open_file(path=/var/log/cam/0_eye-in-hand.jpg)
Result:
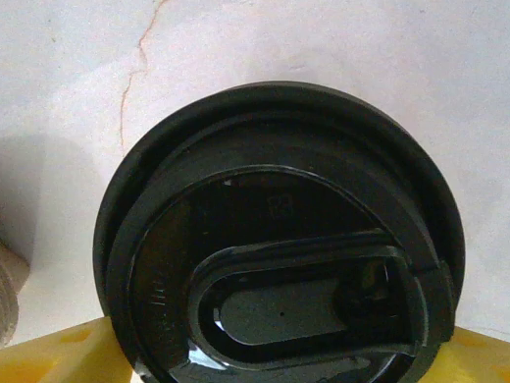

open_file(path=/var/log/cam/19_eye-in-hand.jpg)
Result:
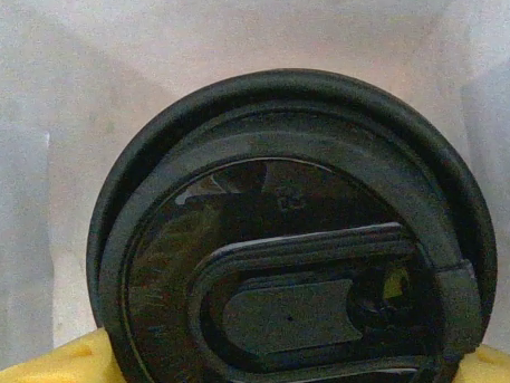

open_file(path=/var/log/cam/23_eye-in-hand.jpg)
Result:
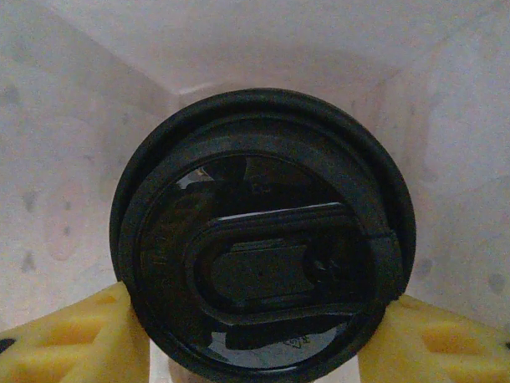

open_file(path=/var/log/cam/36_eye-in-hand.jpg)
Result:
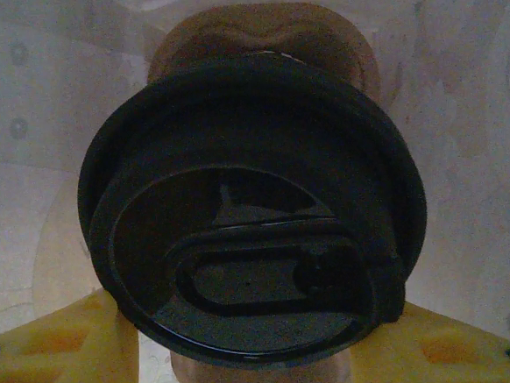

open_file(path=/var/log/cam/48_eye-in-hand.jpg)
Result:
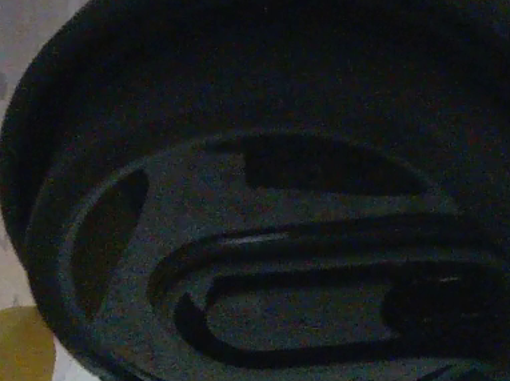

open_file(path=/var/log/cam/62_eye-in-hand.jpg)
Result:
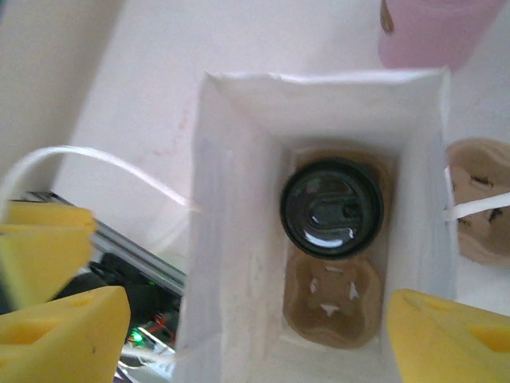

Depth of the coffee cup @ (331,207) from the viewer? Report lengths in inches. 10.2 inches
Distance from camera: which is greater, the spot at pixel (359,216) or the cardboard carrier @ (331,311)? The cardboard carrier @ (331,311)
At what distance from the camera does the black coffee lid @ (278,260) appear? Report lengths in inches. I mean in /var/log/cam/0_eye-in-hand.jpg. 3.1 inches
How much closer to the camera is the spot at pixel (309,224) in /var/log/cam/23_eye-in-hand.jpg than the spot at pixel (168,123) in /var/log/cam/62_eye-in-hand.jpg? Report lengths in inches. 16.0 inches
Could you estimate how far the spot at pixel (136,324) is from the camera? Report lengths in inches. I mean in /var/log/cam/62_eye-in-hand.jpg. 15.7 inches
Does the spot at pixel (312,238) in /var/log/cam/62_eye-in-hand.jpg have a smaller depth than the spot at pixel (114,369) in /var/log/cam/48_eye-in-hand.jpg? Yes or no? No
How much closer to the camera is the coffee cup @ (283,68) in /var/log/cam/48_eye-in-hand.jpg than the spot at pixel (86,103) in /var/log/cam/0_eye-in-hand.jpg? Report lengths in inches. 5.5 inches
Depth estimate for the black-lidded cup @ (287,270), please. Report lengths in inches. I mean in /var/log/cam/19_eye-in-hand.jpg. 3.2 inches
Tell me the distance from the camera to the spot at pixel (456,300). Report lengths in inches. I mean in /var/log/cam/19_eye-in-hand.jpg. 2.8 inches
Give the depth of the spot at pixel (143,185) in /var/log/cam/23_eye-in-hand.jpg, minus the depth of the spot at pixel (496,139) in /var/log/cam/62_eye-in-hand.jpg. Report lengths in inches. -10.4 inches
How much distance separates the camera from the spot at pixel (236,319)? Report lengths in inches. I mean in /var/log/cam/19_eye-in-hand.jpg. 3.3 inches
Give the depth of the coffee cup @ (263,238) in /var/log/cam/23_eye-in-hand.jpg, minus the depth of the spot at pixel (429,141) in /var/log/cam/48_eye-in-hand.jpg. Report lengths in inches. 0.9 inches
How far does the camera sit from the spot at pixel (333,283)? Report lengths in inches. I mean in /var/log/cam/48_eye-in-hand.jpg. 2.7 inches
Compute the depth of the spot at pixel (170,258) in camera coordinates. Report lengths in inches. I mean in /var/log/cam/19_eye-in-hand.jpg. 3.3 inches
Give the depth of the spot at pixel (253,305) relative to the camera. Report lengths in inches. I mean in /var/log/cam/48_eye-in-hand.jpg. 2.9 inches
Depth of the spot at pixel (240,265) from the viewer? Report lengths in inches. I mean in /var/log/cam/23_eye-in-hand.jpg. 3.2 inches
